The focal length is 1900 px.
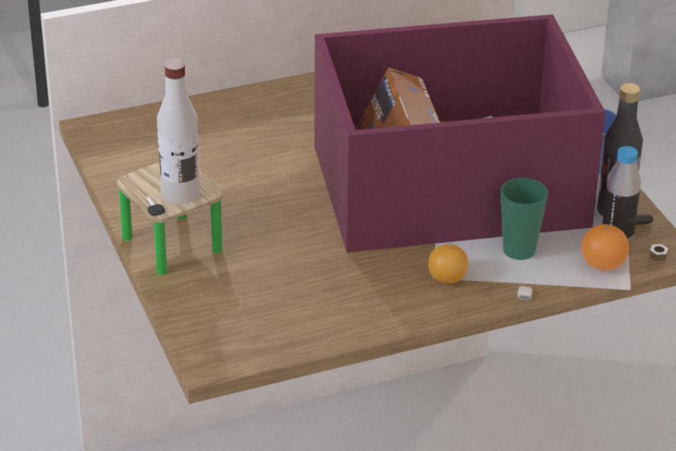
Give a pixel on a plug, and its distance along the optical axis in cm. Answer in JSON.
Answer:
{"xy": [524, 293], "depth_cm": 289.2}

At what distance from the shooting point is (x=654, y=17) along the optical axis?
4652 millimetres

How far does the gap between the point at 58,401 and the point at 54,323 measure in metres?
0.25

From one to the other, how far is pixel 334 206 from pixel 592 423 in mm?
1017

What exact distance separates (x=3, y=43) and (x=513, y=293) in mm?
2447

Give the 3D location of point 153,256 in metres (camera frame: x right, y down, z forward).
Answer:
(-0.288, 0.049, 2.967)

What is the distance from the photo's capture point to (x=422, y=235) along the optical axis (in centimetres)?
298.6

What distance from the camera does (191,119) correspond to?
2817 millimetres

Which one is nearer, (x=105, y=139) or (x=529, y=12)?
(x=105, y=139)

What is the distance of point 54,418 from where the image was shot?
3.82 metres

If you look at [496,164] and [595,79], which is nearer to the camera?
[496,164]

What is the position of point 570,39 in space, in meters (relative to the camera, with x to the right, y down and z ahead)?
(0.616, -0.493, 5.035)

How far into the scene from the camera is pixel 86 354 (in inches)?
141.43

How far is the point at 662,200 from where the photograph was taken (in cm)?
444.8

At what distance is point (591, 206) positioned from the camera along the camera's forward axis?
9.884ft

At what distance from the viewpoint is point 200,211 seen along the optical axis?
3.07 meters

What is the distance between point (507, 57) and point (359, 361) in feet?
2.12

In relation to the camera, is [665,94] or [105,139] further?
[665,94]
